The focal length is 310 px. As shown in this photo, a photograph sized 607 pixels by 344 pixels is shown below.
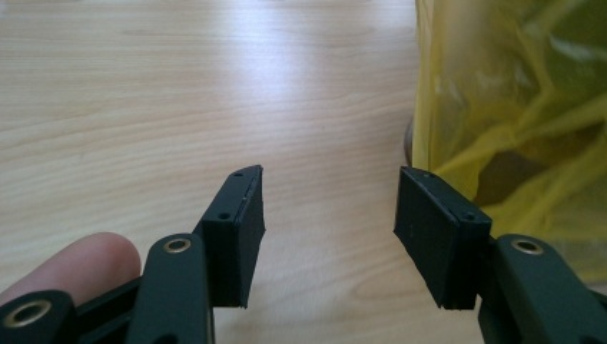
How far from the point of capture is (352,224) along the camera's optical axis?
0.16 metres

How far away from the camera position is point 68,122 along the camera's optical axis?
0.17 metres

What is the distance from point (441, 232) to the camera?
76mm

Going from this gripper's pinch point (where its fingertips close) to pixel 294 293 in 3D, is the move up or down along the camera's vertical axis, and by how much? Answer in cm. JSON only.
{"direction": "down", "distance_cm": 4.4}

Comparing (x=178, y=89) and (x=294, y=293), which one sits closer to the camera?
(x=294, y=293)

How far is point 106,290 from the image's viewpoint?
6.9 centimetres

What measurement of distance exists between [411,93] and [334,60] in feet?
0.22

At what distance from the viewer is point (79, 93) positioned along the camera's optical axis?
18.7cm

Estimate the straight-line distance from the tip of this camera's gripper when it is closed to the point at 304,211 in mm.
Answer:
47

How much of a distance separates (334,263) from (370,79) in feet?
0.51

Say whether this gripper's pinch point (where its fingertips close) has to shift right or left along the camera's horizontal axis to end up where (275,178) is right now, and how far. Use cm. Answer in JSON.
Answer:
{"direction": "left", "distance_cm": 2.5}

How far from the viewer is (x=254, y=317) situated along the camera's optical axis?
0.12 meters

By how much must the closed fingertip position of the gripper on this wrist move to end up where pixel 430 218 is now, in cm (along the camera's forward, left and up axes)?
(-3.2, -2.4, -0.5)

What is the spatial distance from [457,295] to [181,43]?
0.24 meters

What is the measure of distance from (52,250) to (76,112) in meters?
0.09

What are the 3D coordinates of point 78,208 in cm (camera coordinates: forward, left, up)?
(14.2, 10.4, -1.7)

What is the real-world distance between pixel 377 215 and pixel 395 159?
1.76 inches

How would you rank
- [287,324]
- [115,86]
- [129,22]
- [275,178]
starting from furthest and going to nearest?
[129,22]
[115,86]
[275,178]
[287,324]

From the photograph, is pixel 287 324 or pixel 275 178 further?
pixel 275 178

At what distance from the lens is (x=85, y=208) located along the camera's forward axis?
5.59 inches

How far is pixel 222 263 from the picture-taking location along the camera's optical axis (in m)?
0.07

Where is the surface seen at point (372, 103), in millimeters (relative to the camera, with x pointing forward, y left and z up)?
(221, -49, 49)

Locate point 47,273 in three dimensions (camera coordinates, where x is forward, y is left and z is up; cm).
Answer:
(6.6, 5.4, -2.1)

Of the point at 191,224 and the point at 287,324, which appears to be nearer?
the point at 287,324

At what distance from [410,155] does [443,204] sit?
116 mm

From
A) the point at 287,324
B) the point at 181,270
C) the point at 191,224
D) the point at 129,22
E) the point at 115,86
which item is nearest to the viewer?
the point at 181,270

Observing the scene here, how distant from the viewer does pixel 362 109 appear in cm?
21.5
